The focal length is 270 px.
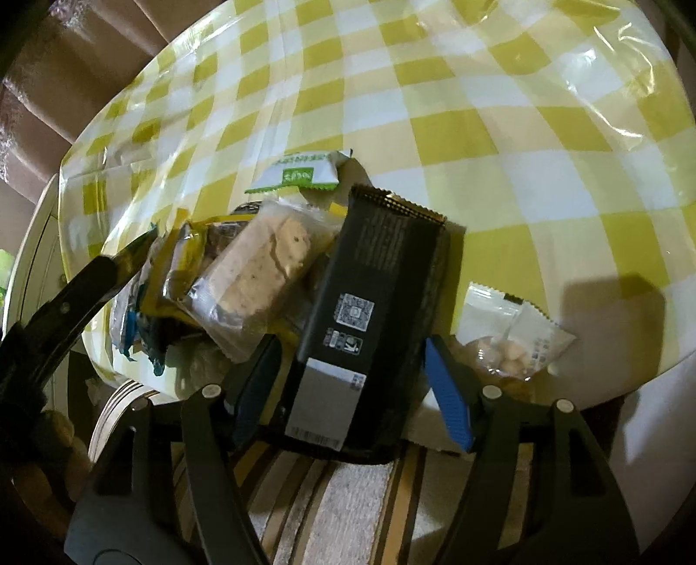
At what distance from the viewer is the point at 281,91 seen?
27.2 cm

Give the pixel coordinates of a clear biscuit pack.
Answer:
(260,278)

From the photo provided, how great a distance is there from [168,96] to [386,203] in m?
0.505

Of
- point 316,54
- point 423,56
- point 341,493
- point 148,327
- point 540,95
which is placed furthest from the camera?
point 316,54

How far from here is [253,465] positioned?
0.370 ft

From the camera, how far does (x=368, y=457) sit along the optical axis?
0.093m

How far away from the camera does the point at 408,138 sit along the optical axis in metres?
0.176

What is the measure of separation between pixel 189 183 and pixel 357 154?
8.58 inches

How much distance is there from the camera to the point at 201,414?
60 millimetres

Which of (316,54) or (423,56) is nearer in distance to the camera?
(423,56)

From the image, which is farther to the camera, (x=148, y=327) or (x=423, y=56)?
(x=423, y=56)

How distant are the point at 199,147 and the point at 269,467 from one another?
0.371 meters

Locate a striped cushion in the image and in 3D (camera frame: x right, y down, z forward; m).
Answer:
(348, 499), at (-0.002, 0.103, 0.087)

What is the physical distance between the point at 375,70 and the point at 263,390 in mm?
301

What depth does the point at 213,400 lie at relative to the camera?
6.8 centimetres

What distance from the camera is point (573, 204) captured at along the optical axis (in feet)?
0.388

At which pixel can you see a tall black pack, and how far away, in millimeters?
[373, 283], 113 millimeters

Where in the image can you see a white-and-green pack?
(300, 173)

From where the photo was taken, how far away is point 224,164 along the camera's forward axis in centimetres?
25.0

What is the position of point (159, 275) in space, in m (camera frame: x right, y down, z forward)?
(-0.108, 0.003, 0.124)

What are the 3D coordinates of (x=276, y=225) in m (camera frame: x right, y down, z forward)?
(-0.038, -0.023, 0.132)
